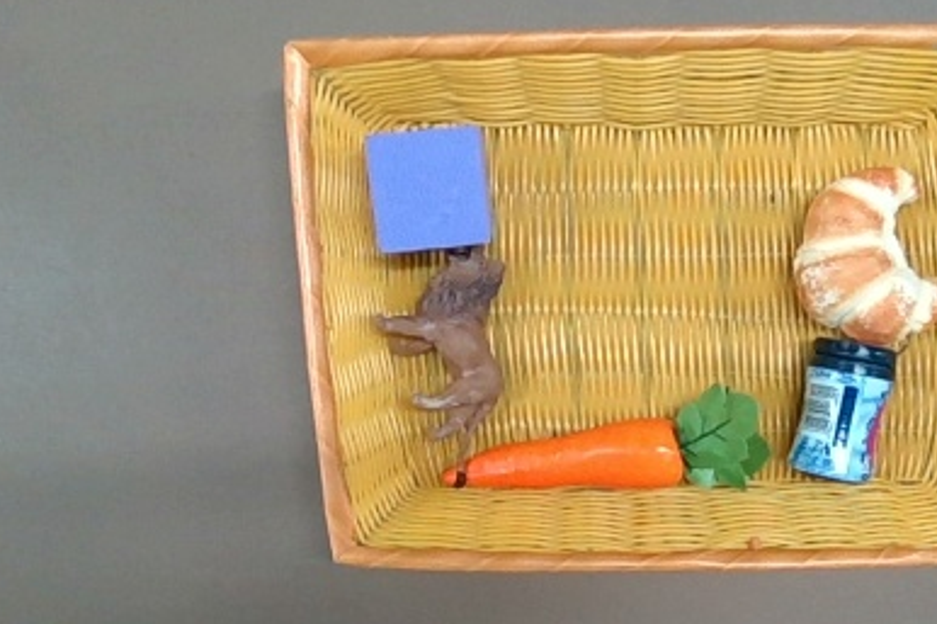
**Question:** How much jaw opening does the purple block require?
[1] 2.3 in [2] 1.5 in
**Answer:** 1

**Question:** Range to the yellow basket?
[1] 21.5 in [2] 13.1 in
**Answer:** 1

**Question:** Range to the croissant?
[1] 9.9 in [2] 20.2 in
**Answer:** 2

